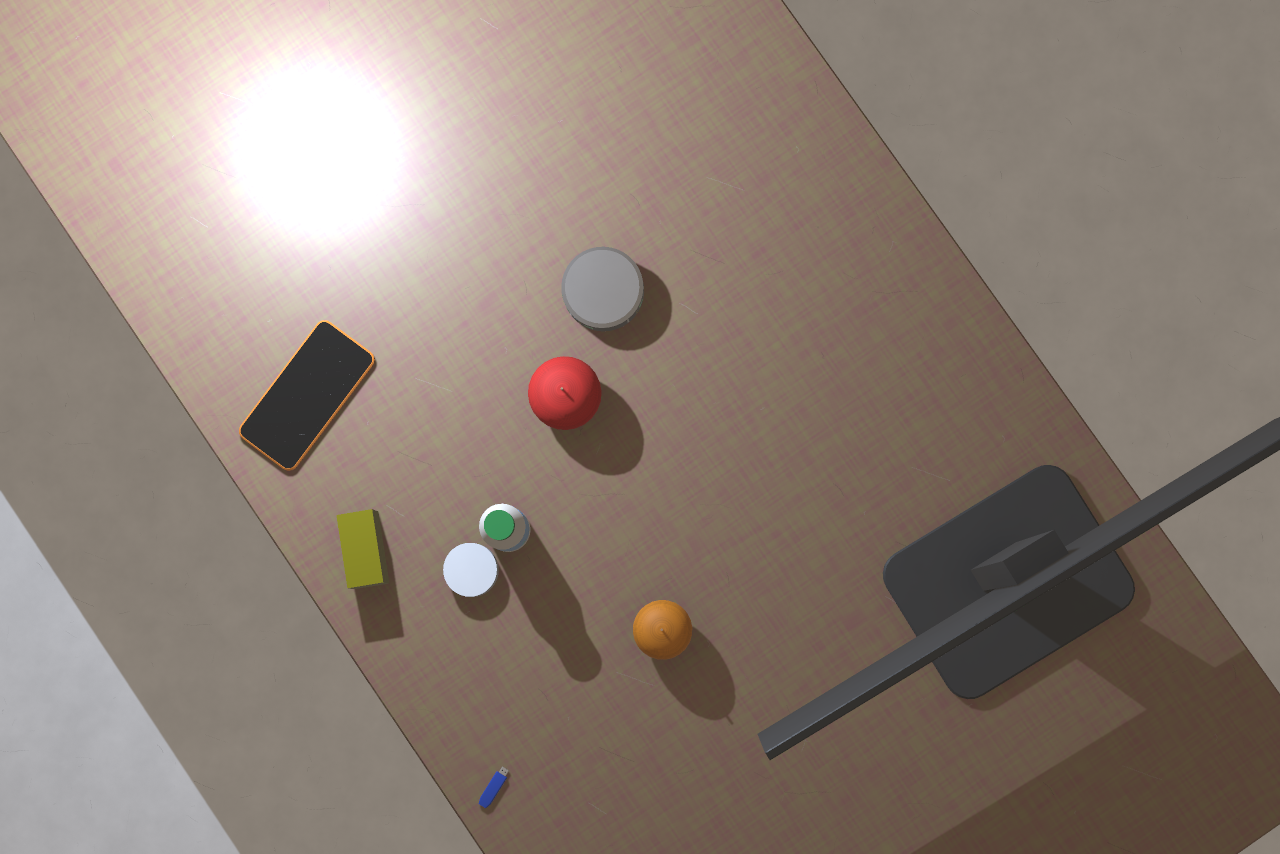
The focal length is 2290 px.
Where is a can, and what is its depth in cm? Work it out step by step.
Position in the image: (602, 288)
Endpoints: (602, 247), (602, 330)
Size in the image = 330 - 247 = 83 px
Actual size: about 8.6 cm
Distance = focal length * actual size / size in the image = 2290 * 8.6 / 83 = 237.3 cm
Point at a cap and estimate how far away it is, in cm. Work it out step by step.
Position in the image: (470, 569)
Endpoints: (443, 570), (498, 570)
Size in the image = 498 - 443 = 55 px
Actual size: about 5.7 cm
Distance = focal length * actual size / size in the image = 2290 * 5.7 / 55 = 237.3 cm
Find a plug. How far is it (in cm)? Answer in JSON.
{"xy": [493, 787], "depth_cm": 235.5}
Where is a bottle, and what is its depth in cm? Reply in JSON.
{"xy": [504, 527], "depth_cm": 227.9}
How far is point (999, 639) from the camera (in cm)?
234.7
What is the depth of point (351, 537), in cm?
234.5
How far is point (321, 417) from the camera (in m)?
2.394
